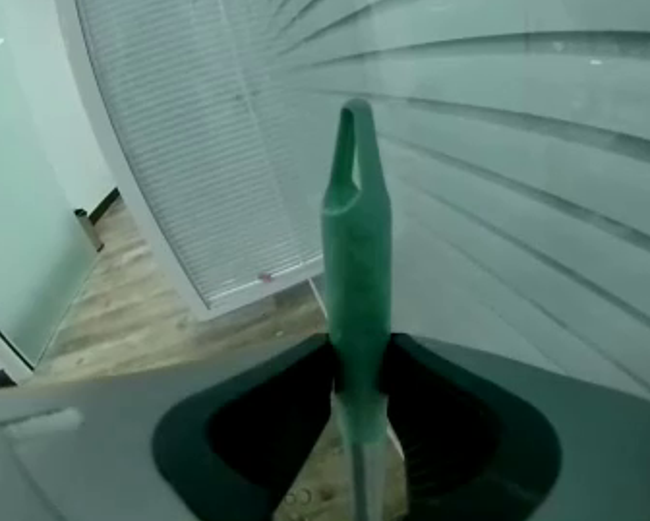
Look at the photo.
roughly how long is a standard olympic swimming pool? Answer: about 50 metres
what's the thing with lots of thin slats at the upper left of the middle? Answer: a window blind
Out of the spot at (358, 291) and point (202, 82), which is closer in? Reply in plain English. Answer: The spot at (358, 291) and point (202, 82) differ in depth, and the closer of them is the spot at (358, 291).
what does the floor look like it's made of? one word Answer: wood
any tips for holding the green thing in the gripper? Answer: grip it firmly around its body so it doesn't twist
